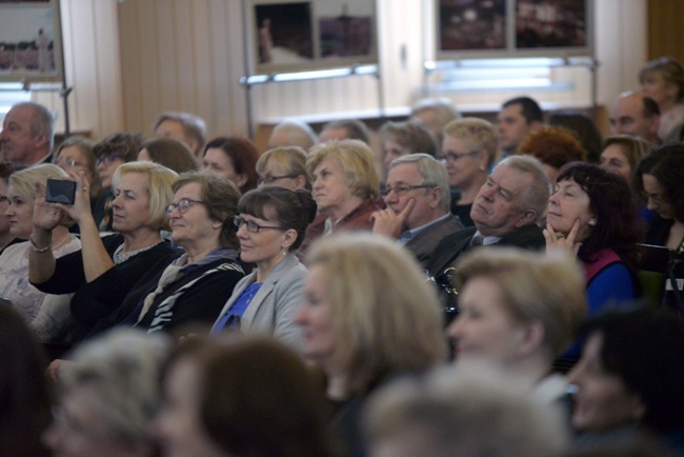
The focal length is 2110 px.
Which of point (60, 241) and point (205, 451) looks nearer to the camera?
point (205, 451)

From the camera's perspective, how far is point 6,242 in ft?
33.3

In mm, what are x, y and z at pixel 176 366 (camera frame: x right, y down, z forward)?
(-285, 238, 3635)

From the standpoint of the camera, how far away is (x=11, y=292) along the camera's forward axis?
9245mm

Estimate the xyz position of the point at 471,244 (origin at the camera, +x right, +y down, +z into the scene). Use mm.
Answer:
(527, 66, 8570)

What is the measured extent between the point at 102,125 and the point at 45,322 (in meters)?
7.16

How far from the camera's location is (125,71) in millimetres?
16273

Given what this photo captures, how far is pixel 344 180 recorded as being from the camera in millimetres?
9517

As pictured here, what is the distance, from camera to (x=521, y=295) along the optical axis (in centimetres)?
474

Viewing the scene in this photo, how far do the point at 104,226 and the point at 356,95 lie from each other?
23.0ft

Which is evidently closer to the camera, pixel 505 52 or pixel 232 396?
pixel 232 396

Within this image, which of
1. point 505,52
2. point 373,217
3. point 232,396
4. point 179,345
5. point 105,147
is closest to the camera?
point 232,396

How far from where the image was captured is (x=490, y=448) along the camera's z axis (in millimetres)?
2677

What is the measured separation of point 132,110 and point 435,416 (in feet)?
45.0

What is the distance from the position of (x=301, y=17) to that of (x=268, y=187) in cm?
815

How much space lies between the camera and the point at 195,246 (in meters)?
8.25

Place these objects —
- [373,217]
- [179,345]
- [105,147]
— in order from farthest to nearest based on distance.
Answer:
1. [105,147]
2. [373,217]
3. [179,345]

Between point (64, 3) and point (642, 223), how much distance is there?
876cm

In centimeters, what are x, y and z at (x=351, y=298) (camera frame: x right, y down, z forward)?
(2, 15, 449)

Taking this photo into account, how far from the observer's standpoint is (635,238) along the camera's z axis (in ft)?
24.7

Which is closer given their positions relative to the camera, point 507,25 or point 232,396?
point 232,396

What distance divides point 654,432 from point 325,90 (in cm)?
1329

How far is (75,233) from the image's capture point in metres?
10.8
